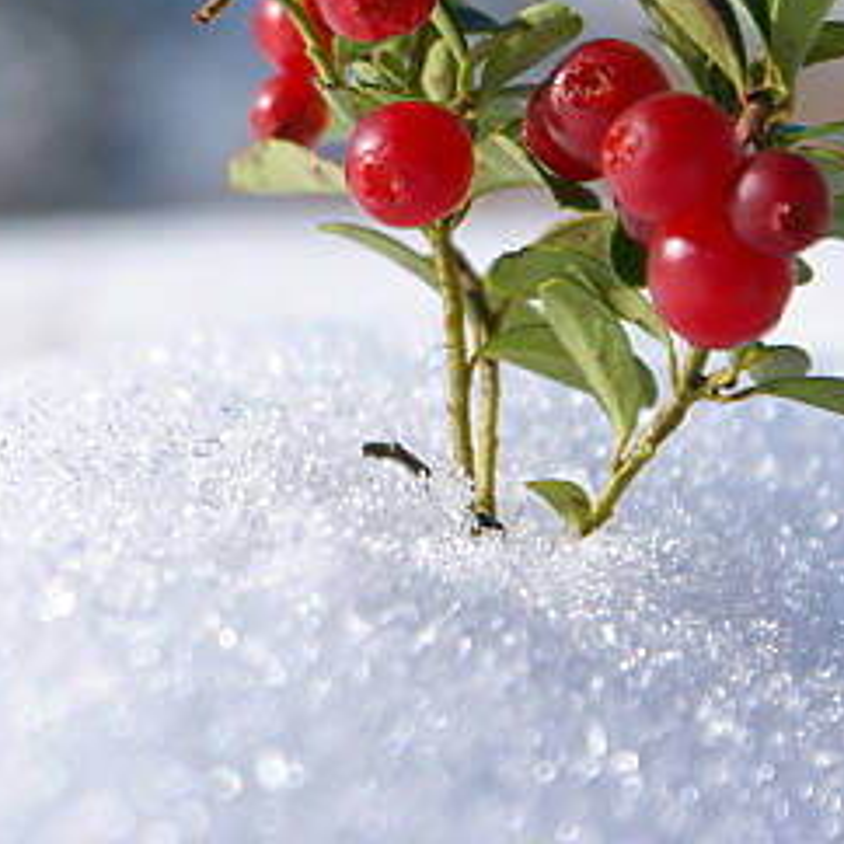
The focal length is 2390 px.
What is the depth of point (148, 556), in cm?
14.1
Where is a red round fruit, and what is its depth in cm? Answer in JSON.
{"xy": [716, 280], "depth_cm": 13.3}
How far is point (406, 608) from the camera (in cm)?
13.9
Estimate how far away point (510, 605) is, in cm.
14.2
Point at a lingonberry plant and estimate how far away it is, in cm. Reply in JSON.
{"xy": [566, 130], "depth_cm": 14.3}
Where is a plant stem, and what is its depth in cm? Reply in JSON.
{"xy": [455, 347], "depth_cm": 15.2}
